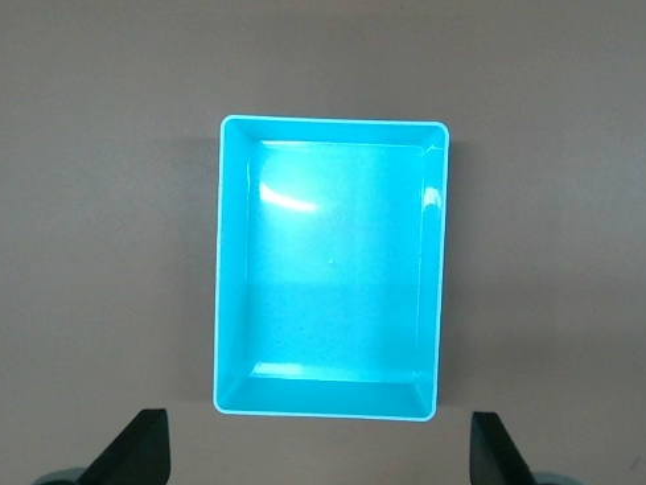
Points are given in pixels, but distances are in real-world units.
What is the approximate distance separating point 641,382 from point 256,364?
494 millimetres

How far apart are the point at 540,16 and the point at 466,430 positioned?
52.9 cm

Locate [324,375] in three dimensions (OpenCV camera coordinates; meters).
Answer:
(0.002, 0.170, 0.651)

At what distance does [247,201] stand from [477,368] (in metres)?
0.359

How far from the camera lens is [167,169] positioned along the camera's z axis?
2.142 feet

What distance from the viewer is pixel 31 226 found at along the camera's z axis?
665 mm

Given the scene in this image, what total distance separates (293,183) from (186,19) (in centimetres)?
24.2

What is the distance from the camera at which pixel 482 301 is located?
637 millimetres

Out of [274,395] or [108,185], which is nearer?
[274,395]

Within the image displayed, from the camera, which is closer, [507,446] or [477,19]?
[507,446]

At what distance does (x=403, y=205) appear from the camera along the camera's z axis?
0.639 m

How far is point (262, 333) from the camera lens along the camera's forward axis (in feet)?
2.146

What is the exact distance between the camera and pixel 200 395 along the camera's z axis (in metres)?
0.661

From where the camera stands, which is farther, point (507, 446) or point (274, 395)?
point (274, 395)

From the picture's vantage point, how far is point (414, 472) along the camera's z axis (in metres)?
0.649

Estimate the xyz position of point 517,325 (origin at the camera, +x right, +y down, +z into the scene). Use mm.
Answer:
(247, 106, 635)

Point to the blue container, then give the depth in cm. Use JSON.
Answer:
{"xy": [328, 268], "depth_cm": 64.6}

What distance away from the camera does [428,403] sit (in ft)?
1.818
